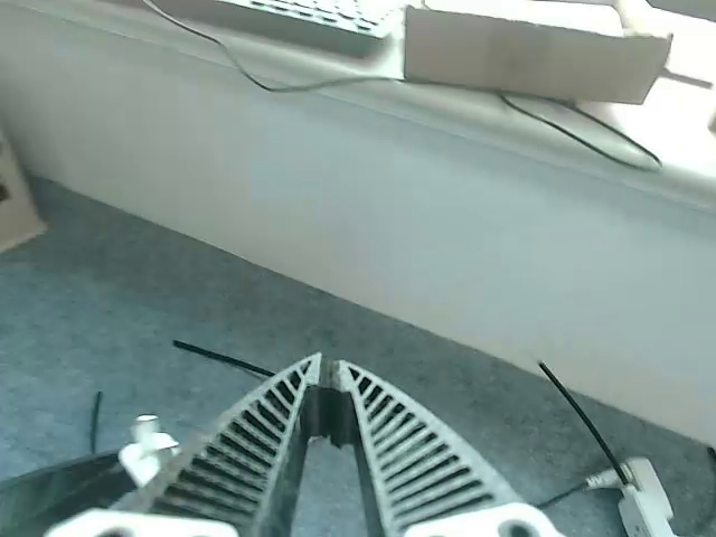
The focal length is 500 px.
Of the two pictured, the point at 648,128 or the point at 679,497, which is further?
the point at 679,497

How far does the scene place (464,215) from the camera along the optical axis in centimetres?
45.6

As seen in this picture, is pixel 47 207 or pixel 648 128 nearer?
pixel 648 128

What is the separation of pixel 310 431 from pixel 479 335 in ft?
1.46

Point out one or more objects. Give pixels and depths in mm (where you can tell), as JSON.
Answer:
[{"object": "white socket", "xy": [642, 506], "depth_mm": 397}, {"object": "loose plug", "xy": [145, 440]}]

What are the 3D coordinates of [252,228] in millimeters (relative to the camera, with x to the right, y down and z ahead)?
(-138, -48, 586)

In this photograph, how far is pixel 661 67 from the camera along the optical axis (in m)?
0.34

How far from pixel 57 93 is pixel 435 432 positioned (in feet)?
2.13

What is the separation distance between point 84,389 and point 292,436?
1.452ft

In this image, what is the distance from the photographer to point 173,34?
1.399 ft

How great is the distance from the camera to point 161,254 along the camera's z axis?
1.997ft

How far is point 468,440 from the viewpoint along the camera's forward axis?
470 mm

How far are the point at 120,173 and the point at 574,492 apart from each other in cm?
60.6

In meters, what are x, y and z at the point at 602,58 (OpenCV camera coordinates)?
(0.158, -0.144, 0.345)

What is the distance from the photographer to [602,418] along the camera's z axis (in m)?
0.50

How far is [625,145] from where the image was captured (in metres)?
0.34

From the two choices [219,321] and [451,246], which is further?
[219,321]

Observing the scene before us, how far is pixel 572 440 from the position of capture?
48.2cm
